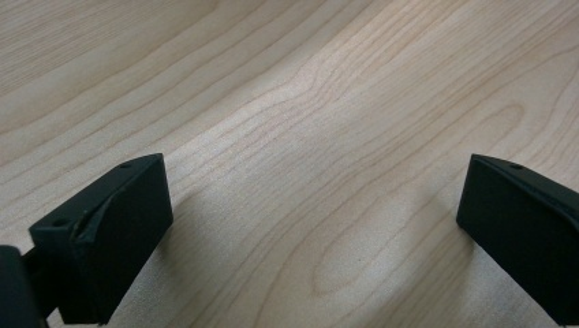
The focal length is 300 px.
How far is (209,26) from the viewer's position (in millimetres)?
156

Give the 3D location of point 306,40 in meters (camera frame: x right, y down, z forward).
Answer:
(0.009, -0.064, 0.153)

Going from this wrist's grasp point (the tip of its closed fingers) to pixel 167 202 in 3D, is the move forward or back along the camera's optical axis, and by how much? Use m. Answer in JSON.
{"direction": "back", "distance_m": 0.022}

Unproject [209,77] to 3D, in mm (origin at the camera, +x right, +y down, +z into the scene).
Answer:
(-39, -42, 143)

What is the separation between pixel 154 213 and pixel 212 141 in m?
0.052

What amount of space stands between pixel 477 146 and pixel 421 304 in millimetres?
72

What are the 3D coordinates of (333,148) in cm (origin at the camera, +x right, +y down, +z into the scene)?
(1.9, -0.7, 12.8)

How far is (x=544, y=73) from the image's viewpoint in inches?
5.80

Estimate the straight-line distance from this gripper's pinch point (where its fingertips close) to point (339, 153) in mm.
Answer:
21

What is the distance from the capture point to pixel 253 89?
5.51 inches

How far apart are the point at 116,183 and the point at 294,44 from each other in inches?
4.48

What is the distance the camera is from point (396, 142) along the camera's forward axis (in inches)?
5.11

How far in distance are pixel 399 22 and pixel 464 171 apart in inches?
3.46

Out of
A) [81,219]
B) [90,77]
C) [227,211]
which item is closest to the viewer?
[81,219]

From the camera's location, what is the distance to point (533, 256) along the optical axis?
70mm

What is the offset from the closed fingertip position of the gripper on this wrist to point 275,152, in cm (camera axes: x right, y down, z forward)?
(-1.6, -0.7, 1.6)

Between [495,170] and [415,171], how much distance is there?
4.6 cm

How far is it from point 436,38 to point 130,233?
16.5cm

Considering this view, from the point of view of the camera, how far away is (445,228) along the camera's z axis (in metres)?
0.115

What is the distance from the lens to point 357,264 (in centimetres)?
11.0

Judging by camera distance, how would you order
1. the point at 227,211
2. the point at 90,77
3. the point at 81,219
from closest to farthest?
the point at 81,219 < the point at 227,211 < the point at 90,77

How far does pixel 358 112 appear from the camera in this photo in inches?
5.34

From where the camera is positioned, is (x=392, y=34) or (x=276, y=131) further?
(x=392, y=34)

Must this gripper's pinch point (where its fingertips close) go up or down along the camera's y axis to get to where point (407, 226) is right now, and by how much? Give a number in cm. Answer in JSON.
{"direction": "down", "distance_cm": 2.2}

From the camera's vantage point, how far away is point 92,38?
151mm

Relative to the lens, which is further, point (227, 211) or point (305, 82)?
point (305, 82)
